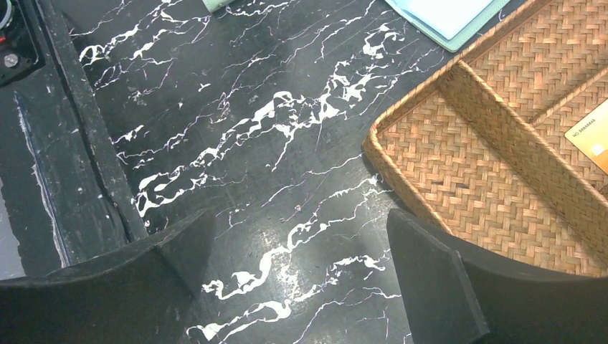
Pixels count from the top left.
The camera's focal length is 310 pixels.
1. need to line the fingers up with the pale credit card, which way, left or right?
For the pale credit card, it's right.
2. How far away from the viewer does the pale credit card sit?
Approximately 28.8 cm.
